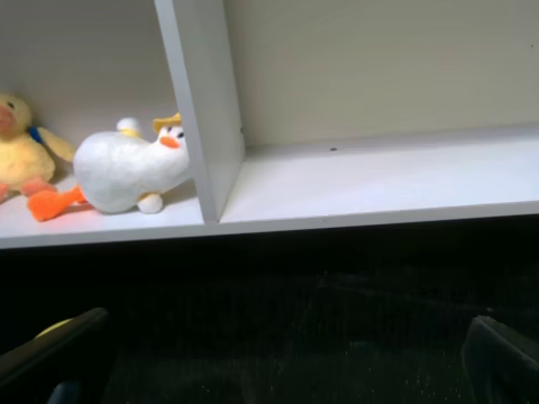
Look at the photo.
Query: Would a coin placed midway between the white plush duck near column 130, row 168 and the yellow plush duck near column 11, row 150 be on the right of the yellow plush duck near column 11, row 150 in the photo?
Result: yes
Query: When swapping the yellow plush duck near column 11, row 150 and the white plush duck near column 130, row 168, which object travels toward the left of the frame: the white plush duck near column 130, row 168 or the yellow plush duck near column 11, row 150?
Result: the white plush duck
